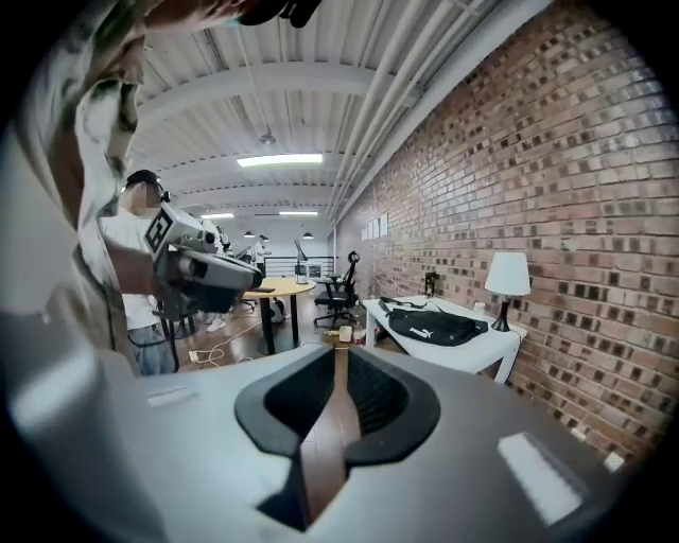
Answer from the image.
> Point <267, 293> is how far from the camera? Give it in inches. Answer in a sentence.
Point <267, 293> sits 54.3 in from the camera.
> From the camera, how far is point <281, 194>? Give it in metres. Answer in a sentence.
The camera is separated from point <281, 194> by 4.127 m.
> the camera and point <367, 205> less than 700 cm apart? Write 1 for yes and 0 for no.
1
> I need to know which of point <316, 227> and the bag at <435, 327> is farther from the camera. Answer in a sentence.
Comparing point <316, 227> with the bag at <435, 327>, the object at greater depth is point <316, 227>.
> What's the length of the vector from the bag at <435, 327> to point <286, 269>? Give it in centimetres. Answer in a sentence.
The straight-line distance between the bag at <435, 327> and point <286, 269> is 489.3 cm.
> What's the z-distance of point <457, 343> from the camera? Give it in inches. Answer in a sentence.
Looking through the camera, point <457, 343> is about 19.2 in away.
